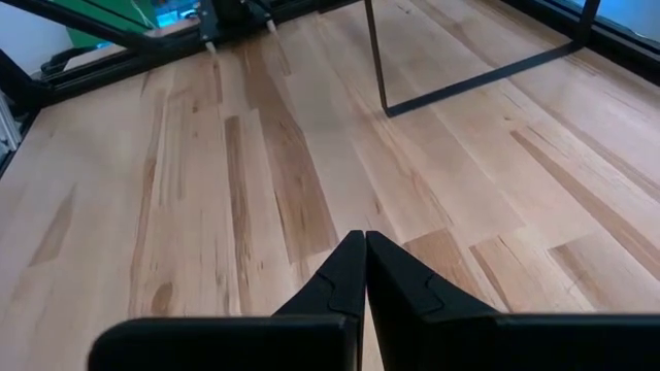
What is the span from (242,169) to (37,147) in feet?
1.174

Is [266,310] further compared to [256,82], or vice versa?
[256,82]

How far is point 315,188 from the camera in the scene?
0.317 metres

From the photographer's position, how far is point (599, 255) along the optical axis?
0.733 ft

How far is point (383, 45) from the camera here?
45.3cm

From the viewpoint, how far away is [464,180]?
0.285 meters

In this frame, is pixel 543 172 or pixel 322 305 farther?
pixel 543 172

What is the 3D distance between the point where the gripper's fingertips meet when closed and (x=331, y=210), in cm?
18.7

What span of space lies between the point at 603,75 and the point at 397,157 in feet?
0.726

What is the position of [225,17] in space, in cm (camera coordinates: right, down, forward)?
(-18.6, -28.4, 56.0)

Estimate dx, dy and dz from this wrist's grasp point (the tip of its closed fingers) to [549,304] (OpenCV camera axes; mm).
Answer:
(125, 57, 102)

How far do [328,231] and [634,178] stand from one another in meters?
0.240

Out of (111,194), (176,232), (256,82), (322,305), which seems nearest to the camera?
(322,305)

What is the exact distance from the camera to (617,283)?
211mm

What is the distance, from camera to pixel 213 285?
0.893 feet

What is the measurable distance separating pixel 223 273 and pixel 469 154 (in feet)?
0.783

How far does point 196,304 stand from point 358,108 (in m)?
0.254

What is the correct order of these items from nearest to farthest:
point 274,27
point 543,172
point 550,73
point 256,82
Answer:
point 543,172 → point 550,73 → point 256,82 → point 274,27

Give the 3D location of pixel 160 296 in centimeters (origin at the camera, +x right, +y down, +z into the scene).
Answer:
(-14.6, 9.2, 27.7)

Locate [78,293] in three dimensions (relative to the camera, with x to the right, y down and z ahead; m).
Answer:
(-0.231, 0.096, 0.297)

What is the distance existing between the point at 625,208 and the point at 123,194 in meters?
0.466

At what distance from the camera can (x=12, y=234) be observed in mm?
369

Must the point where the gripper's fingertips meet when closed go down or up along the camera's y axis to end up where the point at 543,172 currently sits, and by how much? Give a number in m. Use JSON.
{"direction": "up", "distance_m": 0.030}

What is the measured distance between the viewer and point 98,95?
548 millimetres

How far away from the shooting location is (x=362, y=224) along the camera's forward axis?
0.280 metres

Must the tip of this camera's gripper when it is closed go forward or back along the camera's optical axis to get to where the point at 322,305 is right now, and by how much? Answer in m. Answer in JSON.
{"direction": "back", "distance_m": 0.049}

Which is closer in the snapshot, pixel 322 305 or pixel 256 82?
pixel 322 305
